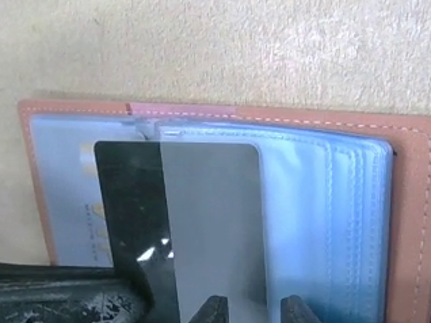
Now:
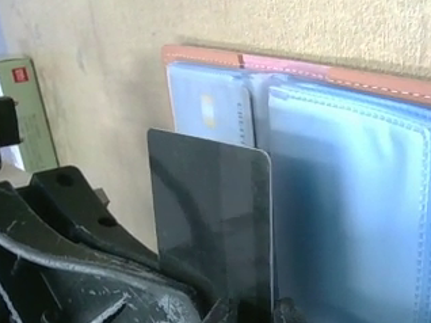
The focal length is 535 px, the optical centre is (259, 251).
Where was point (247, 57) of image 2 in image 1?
[135, 105]
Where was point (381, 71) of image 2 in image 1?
[283, 108]
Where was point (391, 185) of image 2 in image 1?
[311, 201]
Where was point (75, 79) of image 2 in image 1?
out of view
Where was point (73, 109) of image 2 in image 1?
out of view
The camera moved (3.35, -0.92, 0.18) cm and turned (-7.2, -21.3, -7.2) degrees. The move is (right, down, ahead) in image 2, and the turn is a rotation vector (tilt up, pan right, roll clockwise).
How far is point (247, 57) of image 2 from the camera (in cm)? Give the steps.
In image 1: (135, 105)
Lens distortion: small
With the camera's turn undone = (135, 105) rotated by (7.2, 21.3, 7.2) degrees = (360, 29)
Parallax in x = 360 − 247 = 113 px
Pixels from centre = 360 − 259 = 101 px
Depth = (focal length × move right − pixels from centre × move ahead) ÷ parallax = (535 × 3.35 − 101 × 0.18) ÷ 113 = (1792.25 − 18.18) ÷ 113 = 1774.07 ÷ 113 = 15.7 cm
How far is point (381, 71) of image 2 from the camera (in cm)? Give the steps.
In image 1: (283, 108)
Lens distortion: small
With the camera's turn undone = (283, 108) rotated by (7.2, 21.3, 7.2) degrees = (528, 32)
Parallax in x = 528 − 381 = 147 px
Pixels from centre = 528 − 259 = 269 px
Depth = (focal length × move right − pixels from centre × move ahead) ÷ parallax = (535 × 3.35 − 269 × 0.18) ÷ 147 = (1792.25 − 48.42) ÷ 147 = 1743.83 ÷ 147 = 11.9 cm
